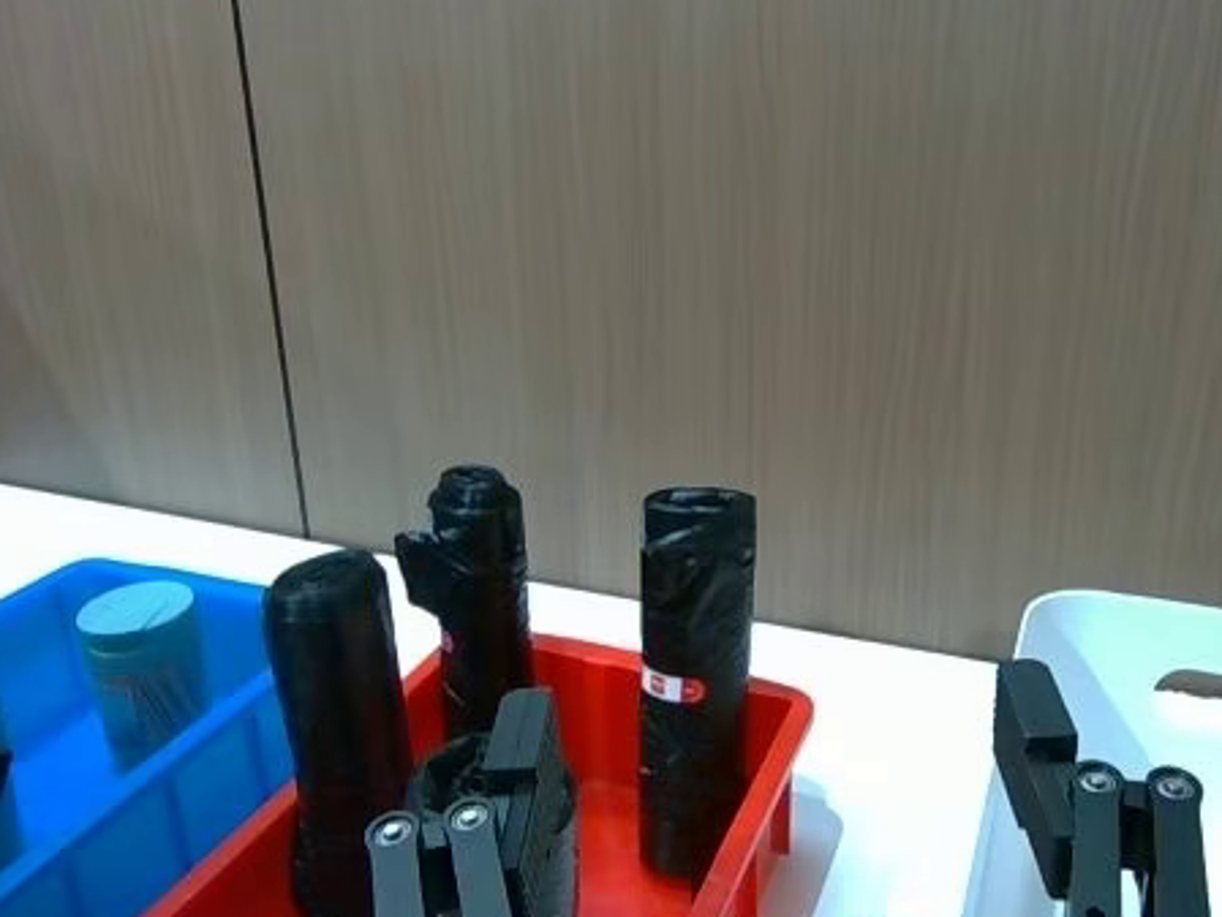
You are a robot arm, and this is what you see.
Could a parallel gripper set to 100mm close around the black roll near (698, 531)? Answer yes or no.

yes

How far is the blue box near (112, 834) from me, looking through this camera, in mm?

391mm

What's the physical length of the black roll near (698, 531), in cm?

16.3cm

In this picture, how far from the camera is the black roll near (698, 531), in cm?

41.2cm

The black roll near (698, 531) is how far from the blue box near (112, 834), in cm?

24.1cm

